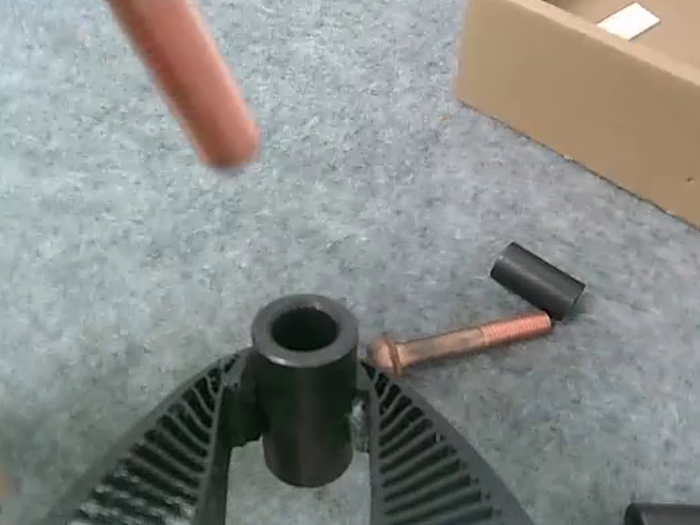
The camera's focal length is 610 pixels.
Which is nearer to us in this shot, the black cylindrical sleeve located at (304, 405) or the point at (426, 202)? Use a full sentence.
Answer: Out of the black cylindrical sleeve located at (304, 405) and the point at (426, 202), closest to the camera is the black cylindrical sleeve located at (304, 405).
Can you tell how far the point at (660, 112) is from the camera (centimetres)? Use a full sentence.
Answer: The picture puts the point at (660, 112) at a depth of 24.2cm.
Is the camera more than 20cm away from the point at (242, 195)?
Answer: yep
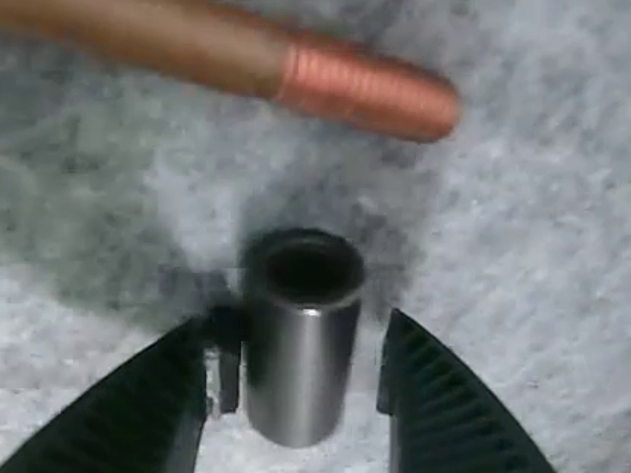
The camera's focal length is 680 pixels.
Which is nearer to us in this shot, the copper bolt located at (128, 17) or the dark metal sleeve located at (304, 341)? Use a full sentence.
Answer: Out of the copper bolt located at (128, 17) and the dark metal sleeve located at (304, 341), closest to the camera is the copper bolt.
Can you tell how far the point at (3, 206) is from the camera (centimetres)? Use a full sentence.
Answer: The picture puts the point at (3, 206) at a depth of 9.6cm.
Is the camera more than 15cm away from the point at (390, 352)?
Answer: nope
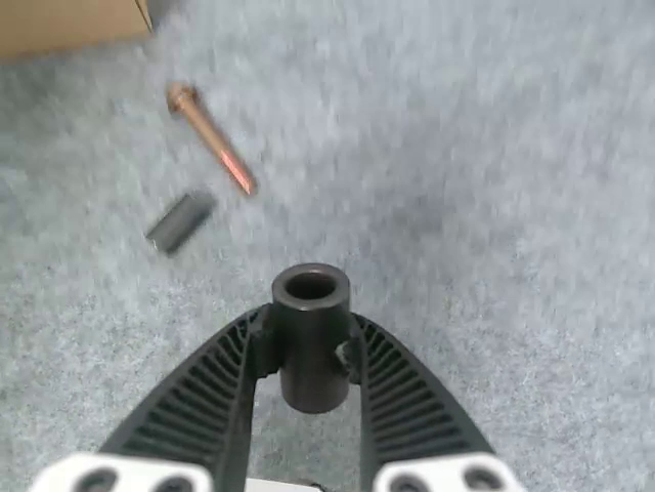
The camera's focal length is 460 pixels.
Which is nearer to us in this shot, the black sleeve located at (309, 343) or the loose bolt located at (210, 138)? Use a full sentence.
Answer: Out of the black sleeve located at (309, 343) and the loose bolt located at (210, 138), closest to the camera is the black sleeve.
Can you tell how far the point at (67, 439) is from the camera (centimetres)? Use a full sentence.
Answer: The picture puts the point at (67, 439) at a depth of 23.9cm.
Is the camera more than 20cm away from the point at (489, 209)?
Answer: yep
